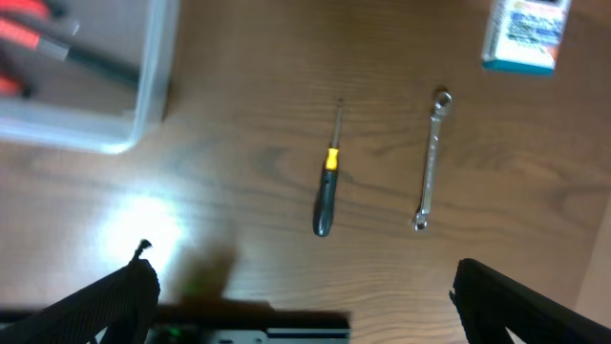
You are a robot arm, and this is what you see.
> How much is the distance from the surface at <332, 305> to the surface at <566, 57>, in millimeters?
Roughly 413 millimetres
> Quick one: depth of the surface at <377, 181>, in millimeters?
Roughly 361 millimetres
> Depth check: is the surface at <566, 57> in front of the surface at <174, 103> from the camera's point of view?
No
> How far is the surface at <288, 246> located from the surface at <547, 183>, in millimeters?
Roughly 345 millimetres
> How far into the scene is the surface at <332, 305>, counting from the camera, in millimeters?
Roughly 383 millimetres
